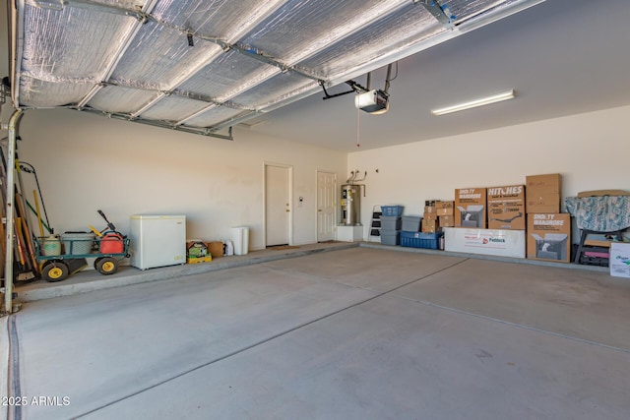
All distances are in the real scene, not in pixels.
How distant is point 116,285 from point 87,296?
428mm

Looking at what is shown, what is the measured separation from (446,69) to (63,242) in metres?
5.62

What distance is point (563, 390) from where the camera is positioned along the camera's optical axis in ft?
5.79

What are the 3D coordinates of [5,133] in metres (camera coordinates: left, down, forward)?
(4.21, -1.05, 3.88)

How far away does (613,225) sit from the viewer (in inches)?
192

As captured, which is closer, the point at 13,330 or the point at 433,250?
the point at 13,330

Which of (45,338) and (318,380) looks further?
(45,338)

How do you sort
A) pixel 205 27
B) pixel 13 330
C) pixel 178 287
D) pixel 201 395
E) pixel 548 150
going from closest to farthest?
pixel 201 395
pixel 205 27
pixel 13 330
pixel 178 287
pixel 548 150

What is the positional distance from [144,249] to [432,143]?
6942 millimetres

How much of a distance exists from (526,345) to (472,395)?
991 millimetres

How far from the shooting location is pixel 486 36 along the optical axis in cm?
294

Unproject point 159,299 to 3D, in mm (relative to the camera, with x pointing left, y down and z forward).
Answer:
(1905, 1101, 3506)

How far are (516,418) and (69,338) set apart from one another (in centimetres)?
332

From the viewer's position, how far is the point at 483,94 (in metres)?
4.53

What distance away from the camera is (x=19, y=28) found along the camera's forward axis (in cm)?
196

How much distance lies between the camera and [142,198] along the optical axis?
200 inches

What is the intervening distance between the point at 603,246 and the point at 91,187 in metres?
8.68

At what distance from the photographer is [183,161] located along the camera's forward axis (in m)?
5.59

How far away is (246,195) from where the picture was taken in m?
6.61

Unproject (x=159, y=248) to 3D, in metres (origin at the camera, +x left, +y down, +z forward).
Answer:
(2.55, 0.63, 4.69)

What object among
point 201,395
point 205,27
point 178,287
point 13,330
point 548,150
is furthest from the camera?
point 548,150

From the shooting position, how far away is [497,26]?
2756 millimetres

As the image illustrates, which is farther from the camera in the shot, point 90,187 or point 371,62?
point 90,187
